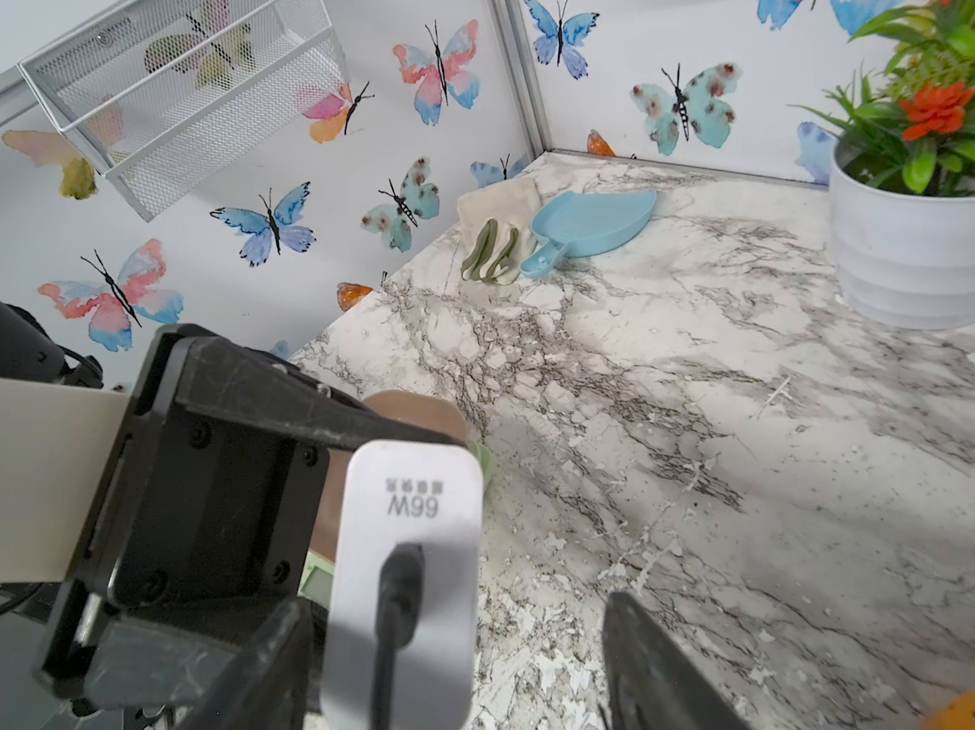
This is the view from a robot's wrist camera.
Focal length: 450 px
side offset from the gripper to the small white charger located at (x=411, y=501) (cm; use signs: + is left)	0.7
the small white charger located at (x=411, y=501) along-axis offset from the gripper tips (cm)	0.6
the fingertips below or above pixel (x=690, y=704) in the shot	above
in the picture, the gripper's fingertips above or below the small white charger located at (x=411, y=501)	below
